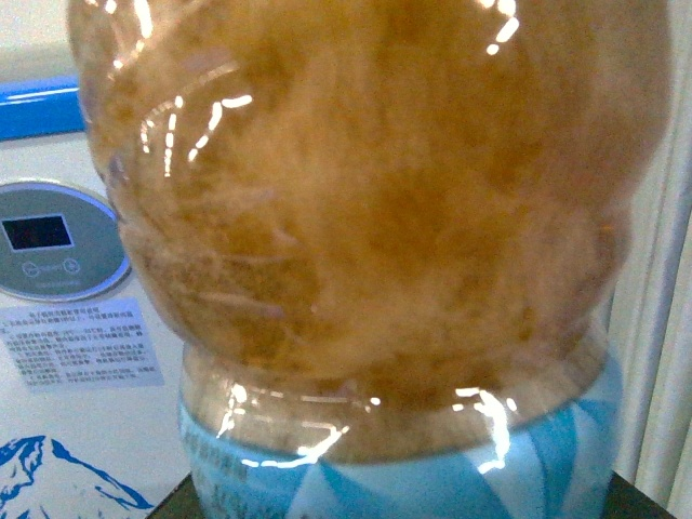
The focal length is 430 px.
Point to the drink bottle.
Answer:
(367,215)

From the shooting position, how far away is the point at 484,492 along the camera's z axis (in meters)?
0.084

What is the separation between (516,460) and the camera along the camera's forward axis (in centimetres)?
9.0

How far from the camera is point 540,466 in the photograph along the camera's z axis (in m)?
0.088

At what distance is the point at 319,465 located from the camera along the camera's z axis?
0.284 ft

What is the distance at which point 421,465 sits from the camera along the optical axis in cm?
8.6

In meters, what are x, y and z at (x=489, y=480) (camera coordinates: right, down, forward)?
(0.029, 0.043, 0.085)

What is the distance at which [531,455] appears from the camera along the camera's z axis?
3.54 inches

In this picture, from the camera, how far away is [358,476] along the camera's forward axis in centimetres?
8.6

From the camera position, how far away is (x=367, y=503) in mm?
82
